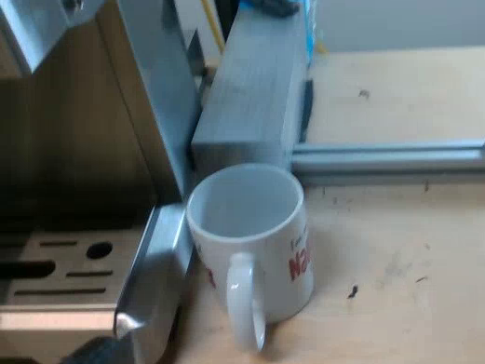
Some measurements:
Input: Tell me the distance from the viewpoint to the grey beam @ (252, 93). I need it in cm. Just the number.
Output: 52.6
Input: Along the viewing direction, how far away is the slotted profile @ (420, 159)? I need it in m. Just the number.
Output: 0.520
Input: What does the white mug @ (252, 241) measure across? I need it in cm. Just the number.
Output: 7.3
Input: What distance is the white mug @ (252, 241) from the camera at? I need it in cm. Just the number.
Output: 36.6
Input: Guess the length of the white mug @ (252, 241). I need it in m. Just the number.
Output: 0.120
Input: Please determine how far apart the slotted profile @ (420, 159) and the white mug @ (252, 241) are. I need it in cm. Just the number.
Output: 22.0
